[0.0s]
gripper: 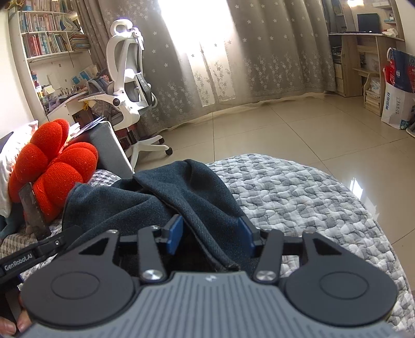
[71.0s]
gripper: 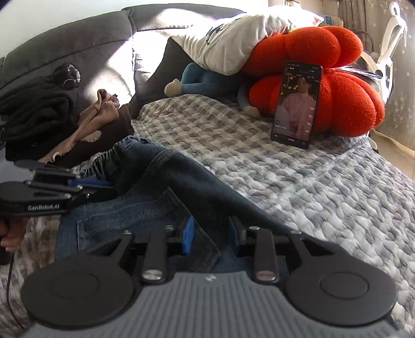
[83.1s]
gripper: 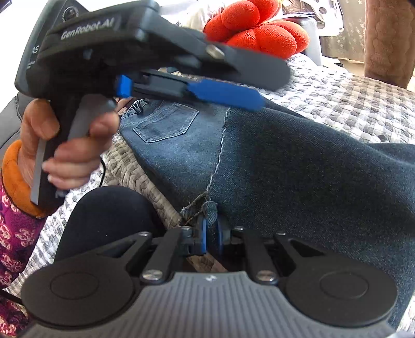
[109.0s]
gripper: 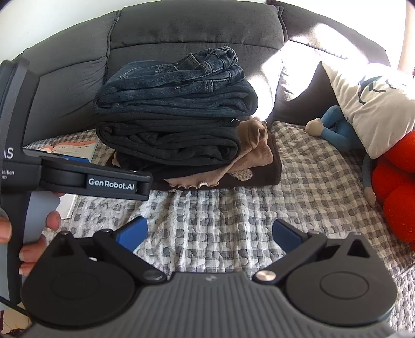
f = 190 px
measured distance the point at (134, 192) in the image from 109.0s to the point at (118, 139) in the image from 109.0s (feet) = 0.7
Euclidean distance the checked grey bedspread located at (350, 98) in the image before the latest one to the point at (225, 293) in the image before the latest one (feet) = 1.2
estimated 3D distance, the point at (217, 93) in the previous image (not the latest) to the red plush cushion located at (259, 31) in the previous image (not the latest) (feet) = 1.7
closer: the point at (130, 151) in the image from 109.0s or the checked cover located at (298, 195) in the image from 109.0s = point at (130, 151) in the image from 109.0s
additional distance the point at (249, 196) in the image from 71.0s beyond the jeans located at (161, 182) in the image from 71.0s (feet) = 0.1
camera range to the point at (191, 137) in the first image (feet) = 5.4
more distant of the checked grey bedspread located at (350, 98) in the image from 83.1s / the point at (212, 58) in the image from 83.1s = checked grey bedspread located at (350, 98) in the image from 83.1s
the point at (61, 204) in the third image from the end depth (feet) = 0.5
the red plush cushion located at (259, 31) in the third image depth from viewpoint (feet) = 1.5
